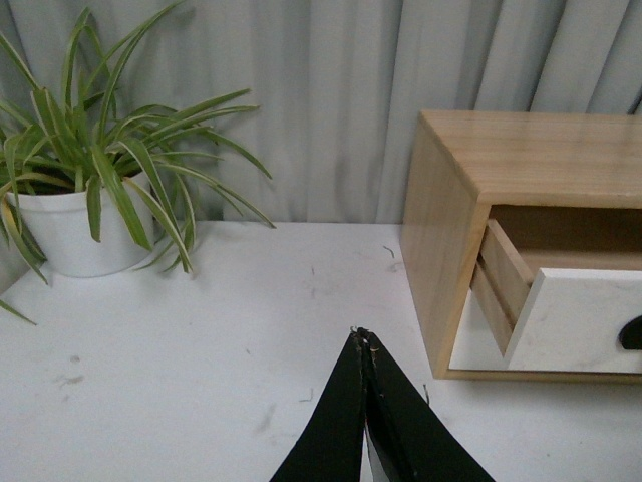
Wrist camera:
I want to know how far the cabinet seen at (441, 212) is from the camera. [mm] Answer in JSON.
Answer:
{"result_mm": 394}
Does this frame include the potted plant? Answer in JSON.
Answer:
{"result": true}
